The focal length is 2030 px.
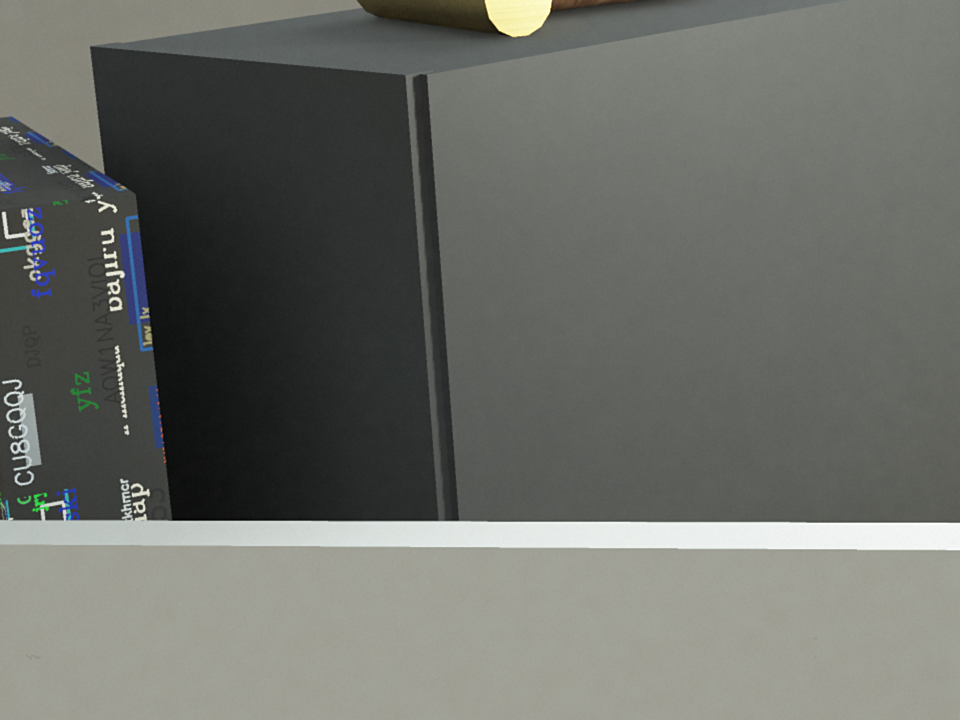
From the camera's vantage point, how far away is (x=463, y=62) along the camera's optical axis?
65.6cm

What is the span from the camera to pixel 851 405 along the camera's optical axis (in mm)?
802

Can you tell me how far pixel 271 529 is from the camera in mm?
585

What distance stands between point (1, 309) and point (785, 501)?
315 mm

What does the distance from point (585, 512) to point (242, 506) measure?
0.136 meters

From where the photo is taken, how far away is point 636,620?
1.830 ft

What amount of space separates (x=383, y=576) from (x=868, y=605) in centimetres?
13.3

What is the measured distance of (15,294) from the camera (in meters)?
0.632

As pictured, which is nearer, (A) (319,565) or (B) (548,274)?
(A) (319,565)

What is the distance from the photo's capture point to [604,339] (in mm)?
704

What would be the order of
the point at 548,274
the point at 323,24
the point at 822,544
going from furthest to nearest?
the point at 323,24 → the point at 548,274 → the point at 822,544

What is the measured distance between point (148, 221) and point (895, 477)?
317mm

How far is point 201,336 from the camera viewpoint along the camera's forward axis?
758 millimetres

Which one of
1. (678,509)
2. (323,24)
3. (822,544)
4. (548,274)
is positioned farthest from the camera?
(323,24)

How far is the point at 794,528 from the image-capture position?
0.559 metres

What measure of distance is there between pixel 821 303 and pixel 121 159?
10.74 inches

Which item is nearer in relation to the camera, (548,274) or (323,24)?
(548,274)

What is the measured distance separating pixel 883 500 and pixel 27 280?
370mm

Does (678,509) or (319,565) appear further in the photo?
(678,509)

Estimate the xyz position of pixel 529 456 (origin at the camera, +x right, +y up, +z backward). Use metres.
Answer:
(0.017, -0.033, -0.689)

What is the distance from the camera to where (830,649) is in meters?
0.550

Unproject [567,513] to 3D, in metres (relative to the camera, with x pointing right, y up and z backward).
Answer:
(0.030, -0.053, -0.706)

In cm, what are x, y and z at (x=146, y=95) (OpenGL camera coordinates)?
(-12.3, 9.8, -74.9)
